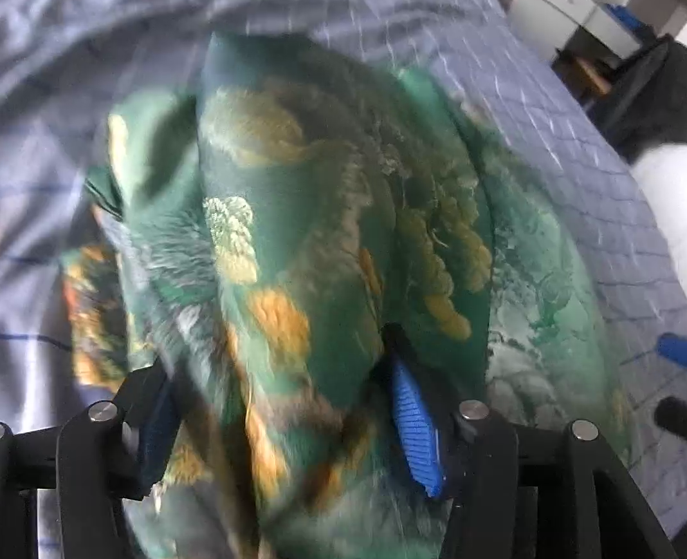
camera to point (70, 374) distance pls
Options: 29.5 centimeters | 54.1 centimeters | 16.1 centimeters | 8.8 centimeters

16.1 centimeters

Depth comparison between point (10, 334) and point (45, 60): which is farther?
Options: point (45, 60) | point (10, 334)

point (45, 60)

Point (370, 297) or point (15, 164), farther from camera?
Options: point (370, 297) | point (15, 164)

point (15, 164)

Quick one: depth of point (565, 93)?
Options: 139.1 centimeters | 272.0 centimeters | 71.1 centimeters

71.1 centimeters

